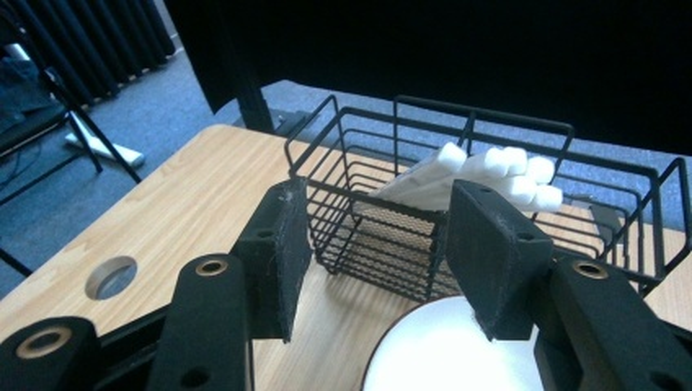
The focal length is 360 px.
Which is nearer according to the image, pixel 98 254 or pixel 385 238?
pixel 385 238

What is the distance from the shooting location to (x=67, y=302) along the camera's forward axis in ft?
1.093

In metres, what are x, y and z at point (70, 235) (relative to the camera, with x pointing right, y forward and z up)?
(-0.981, 1.253, -0.140)

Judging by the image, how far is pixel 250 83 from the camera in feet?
4.556

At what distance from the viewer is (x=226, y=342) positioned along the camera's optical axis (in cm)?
5.1

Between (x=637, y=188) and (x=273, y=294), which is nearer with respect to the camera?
(x=273, y=294)

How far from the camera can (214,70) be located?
53.66 inches

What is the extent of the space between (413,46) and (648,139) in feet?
2.344

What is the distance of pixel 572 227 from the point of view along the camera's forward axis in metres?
0.328

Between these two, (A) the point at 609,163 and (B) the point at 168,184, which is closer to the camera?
(A) the point at 609,163

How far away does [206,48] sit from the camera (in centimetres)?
129.5

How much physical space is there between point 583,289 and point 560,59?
108.3cm

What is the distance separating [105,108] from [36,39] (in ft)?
1.269

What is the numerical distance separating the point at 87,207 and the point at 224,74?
732mm

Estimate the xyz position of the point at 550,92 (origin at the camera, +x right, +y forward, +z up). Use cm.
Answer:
(58.2, 100.1, 29.7)

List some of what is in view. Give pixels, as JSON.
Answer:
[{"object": "wire basket", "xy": [425, 139]}]

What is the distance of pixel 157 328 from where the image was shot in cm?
6.5

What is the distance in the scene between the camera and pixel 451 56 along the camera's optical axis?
1.060 metres
